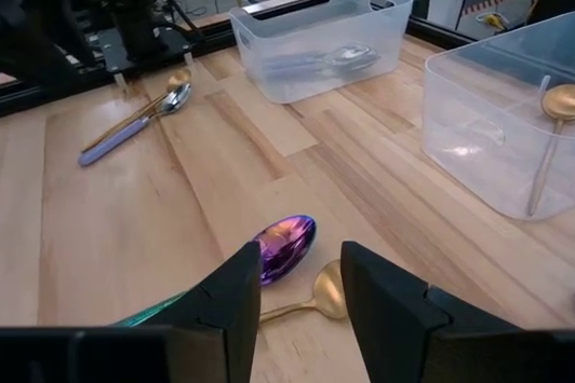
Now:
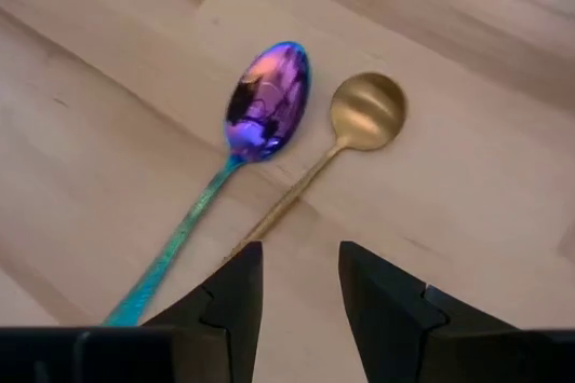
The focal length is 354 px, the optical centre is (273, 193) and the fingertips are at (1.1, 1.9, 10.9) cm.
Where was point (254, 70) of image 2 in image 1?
[277, 225]
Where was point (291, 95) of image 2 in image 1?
[291, 247]
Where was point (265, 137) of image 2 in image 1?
[265, 268]
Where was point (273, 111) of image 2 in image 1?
[276, 253]
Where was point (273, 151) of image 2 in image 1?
[270, 282]
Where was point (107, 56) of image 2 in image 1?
[202, 183]
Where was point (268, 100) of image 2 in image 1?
[275, 245]
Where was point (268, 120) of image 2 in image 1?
[271, 258]
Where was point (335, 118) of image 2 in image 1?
[317, 283]
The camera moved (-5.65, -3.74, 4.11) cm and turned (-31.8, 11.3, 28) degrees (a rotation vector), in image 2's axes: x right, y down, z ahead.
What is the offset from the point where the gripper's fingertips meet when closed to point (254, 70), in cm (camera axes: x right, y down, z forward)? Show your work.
In image 1: (277, 225)
Lens distortion: small
Corrected for the turn = (277, 225) rotated by (31.8, -11.3, -28) degrees = (168, 35)
Disparity in x = 168 - 254 = -86 px
Pixels from centre = 168 - 273 = -105 px
Depth = (focal length × move right - pixels from centre × move ahead) / disparity = (354 × (-5.65) - (-105) × 4.11) / (-86) = (-2000.1 - (-431.55)) / (-86) = -1568.55 / (-86) = 18.2 cm
Right of the camera = (x - centre x) × depth / focal length = (254 - 273) × 18.2 / 354 = -1.0 cm
Down from the camera = (y - centre y) × depth / focal length = (70 - 193) × 18.2 / 354 = -6.3 cm
From the fingertips = (right, down, depth) - fingertips = (-1.0, -6.3, 18.2) - (1.1, 1.9, 10.9) = (-2.1, -8.2, 7.3) cm
Between the fingers? no
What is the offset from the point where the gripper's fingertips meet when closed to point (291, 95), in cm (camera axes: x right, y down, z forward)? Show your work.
In image 1: (291, 247)
Lens distortion: small
Corrected for the turn = (291, 247) rotated by (31.8, -11.3, -28) degrees = (195, 51)
Disparity in x = 195 - 291 = -96 px
Pixels from centre = 195 - 273 = -78 px
Depth = (focal length × move right - pixels from centre × move ahead) / disparity = (354 × (-5.65) - (-78) × 4.11) / (-96) = (-2000.1 - (-320.58)) / (-96) = -1679.52 / (-96) = 17.5 cm
Right of the camera = (x - centre x) × depth / focal length = (291 - 273) × 17.5 / 354 = 0.9 cm
Down from the camera = (y - centre y) × depth / focal length = (95 - 193) × 17.5 / 354 = -4.8 cm
From the fingertips = (right, down, depth) - fingertips = (0.9, -4.8, 17.5) - (1.1, 1.9, 10.9) = (-0.2, -6.7, 6.6) cm
Between the fingers? no
